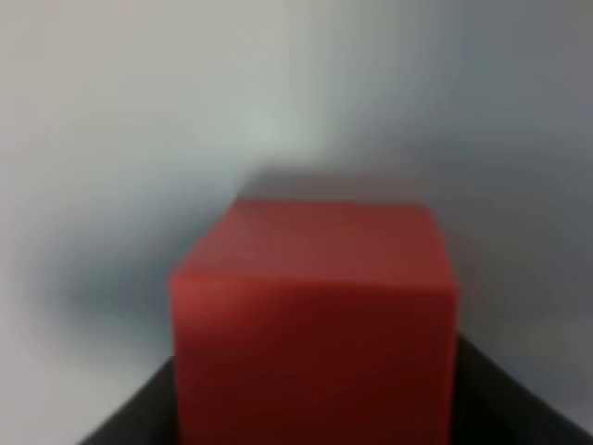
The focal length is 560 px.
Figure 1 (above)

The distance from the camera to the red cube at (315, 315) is 0.081 metres.
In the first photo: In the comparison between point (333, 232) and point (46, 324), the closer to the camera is point (333, 232).
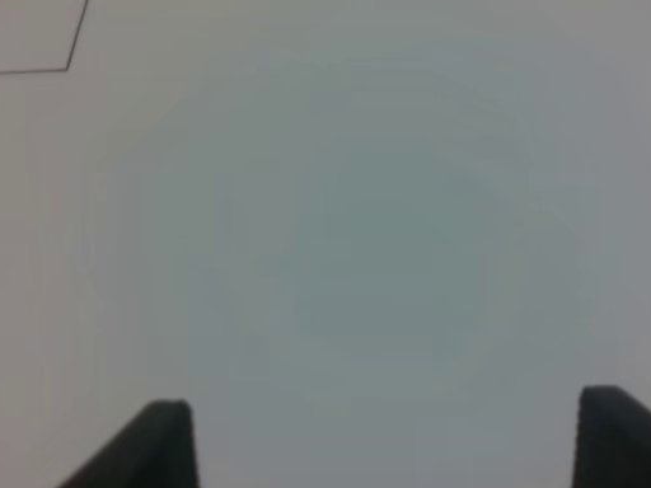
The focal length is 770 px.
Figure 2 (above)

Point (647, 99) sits 0.494 metres from the camera.
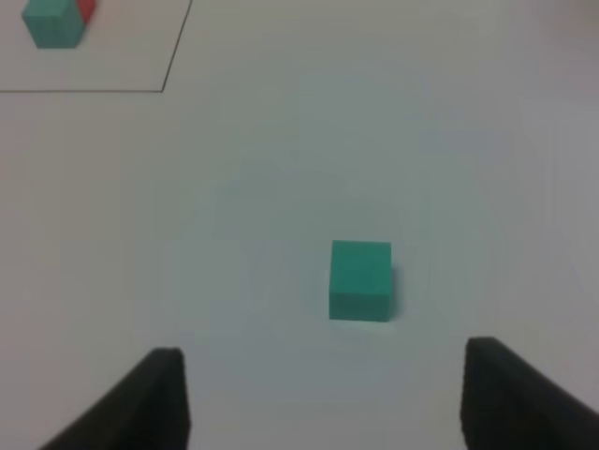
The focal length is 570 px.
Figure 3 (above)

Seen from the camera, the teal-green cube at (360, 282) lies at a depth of 0.368 metres.
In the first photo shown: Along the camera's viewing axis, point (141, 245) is 0.132 metres out.
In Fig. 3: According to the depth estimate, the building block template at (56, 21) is 0.560 metres from the camera.
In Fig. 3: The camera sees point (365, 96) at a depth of 0.528 metres.
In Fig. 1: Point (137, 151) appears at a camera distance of 0.126 metres.
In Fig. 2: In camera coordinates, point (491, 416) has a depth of 0.373 metres.
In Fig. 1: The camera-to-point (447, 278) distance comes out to 0.082 metres.
